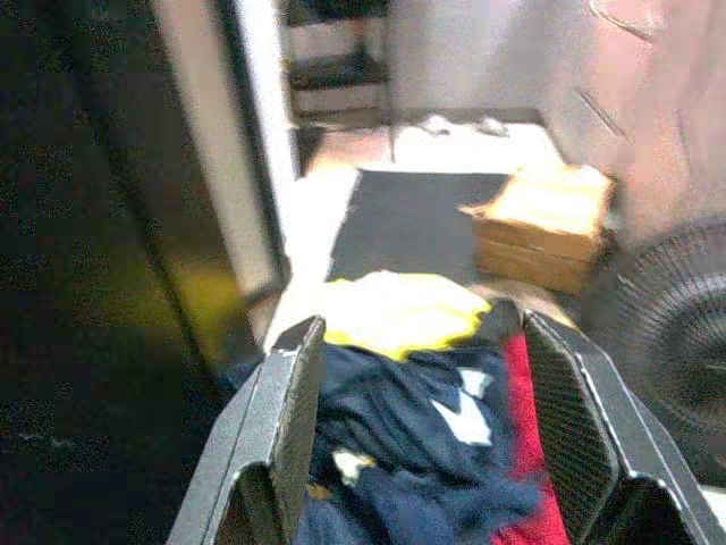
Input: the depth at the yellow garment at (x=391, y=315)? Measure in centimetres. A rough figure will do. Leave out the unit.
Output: 47
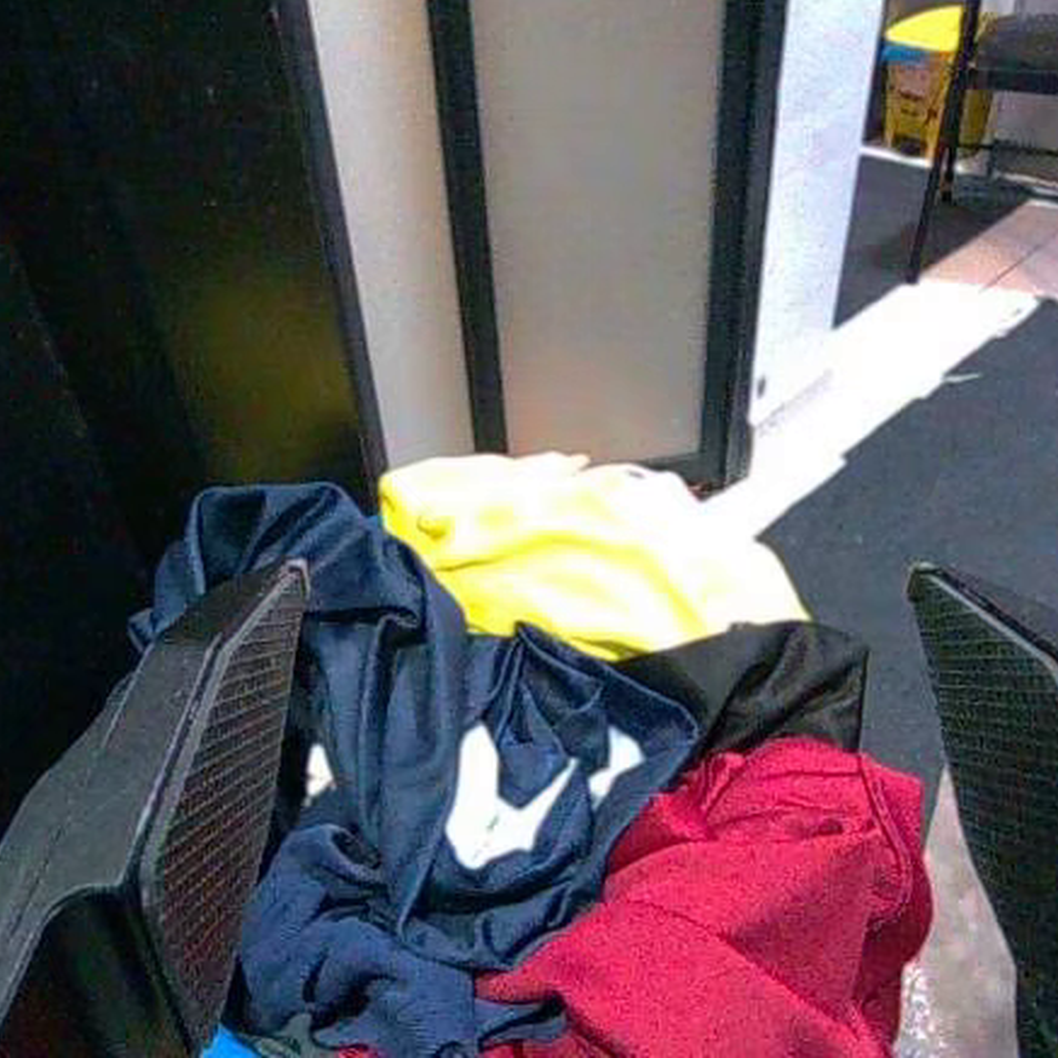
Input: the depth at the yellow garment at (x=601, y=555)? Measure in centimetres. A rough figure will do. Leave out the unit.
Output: 43
